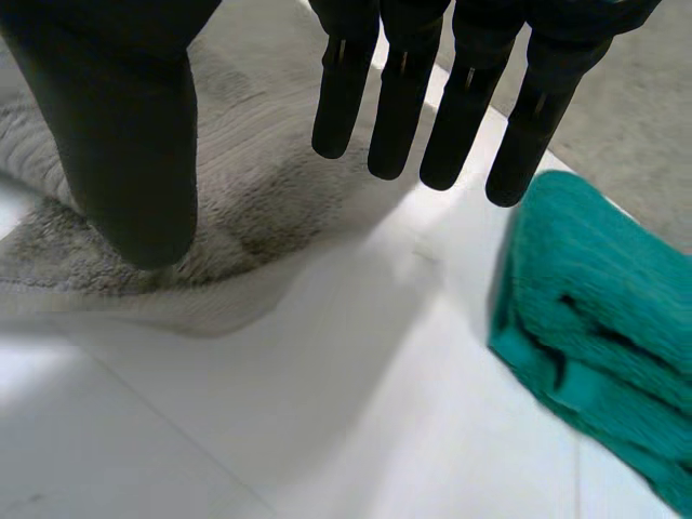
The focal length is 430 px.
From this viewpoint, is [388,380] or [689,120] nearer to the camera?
[388,380]

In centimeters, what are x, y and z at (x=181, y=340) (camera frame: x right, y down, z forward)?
(-5.3, 2.8, 14.1)

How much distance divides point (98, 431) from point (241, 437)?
0.128 ft

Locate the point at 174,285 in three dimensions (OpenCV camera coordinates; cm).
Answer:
(-6.1, 1.1, 15.4)

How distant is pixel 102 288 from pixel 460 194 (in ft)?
0.795

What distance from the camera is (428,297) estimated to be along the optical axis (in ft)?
0.702

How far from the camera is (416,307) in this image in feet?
0.675

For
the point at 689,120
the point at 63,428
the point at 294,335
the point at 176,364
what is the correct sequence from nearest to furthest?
1. the point at 63,428
2. the point at 176,364
3. the point at 294,335
4. the point at 689,120

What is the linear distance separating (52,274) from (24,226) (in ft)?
0.068

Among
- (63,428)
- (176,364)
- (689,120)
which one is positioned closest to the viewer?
(63,428)

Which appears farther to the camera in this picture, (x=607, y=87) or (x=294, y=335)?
(x=607, y=87)

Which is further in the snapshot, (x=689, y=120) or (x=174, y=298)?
(x=689, y=120)

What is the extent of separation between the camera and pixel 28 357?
117mm

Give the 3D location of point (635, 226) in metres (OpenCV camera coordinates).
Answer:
(0.212, -0.021, 0.305)

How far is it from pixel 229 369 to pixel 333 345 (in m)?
0.043

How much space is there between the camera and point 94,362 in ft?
0.405

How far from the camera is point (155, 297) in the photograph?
0.147 meters

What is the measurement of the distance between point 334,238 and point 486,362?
9.4 cm

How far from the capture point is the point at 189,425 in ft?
0.408

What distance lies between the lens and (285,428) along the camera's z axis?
0.451 ft

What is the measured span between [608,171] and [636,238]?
0.909ft

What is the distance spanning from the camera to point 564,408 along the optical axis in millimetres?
196

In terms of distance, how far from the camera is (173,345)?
13.8cm
